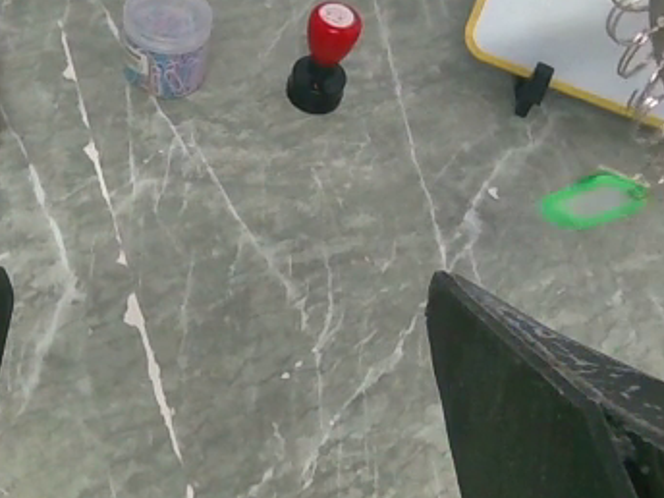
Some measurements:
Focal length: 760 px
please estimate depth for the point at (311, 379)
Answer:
About 16.9 in.
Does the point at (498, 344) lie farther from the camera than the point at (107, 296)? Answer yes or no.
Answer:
No.
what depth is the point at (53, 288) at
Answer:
About 16.4 in.
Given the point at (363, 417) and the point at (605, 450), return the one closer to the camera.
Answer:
The point at (605, 450).
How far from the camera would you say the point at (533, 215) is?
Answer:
About 21.1 in.
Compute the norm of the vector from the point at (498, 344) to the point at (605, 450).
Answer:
About 1.3 in.
